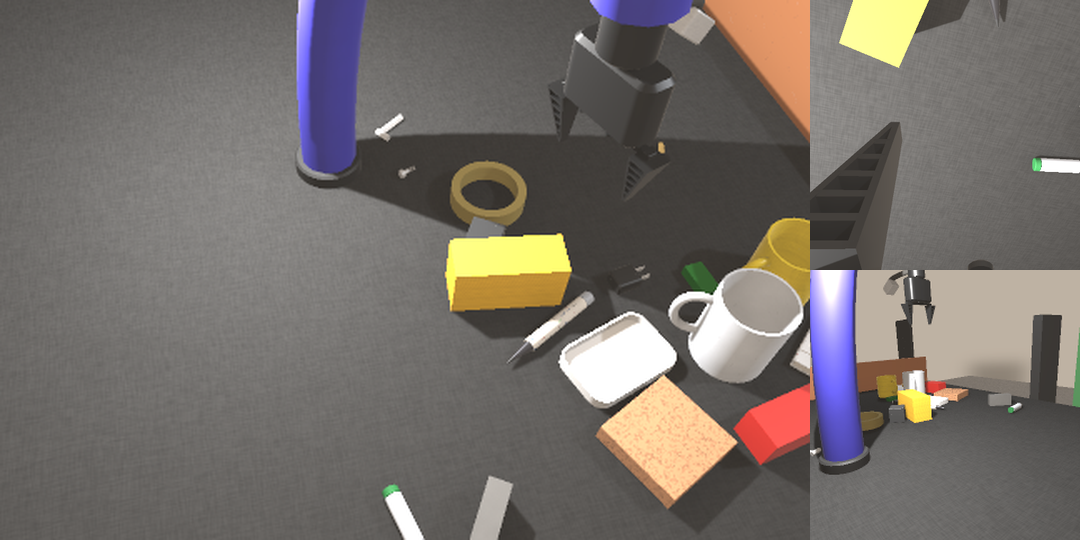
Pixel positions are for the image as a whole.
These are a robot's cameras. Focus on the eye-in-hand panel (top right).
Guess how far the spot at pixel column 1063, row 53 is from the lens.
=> Maybe 39 cm.
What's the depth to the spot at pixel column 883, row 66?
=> The camera is 41 cm from the spot at pixel column 883, row 66.
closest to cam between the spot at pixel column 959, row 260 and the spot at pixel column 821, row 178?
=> the spot at pixel column 821, row 178
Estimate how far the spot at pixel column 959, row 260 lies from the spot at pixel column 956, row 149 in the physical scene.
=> About 25 cm, straight-line.
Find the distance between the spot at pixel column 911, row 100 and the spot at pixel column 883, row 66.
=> Around 5 cm.
